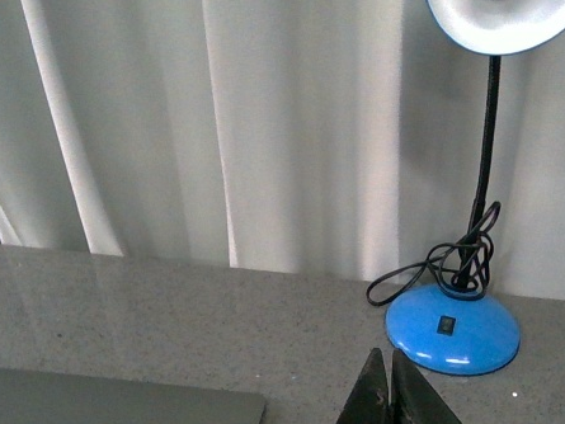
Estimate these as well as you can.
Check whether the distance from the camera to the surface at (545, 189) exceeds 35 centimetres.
Yes
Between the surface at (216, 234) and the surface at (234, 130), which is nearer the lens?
The surface at (234, 130)
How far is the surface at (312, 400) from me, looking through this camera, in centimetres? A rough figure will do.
44 centimetres
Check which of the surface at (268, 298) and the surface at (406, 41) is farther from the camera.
The surface at (268, 298)
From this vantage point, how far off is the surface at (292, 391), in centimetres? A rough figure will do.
45 centimetres
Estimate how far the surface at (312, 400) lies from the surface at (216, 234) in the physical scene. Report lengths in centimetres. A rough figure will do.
28 centimetres
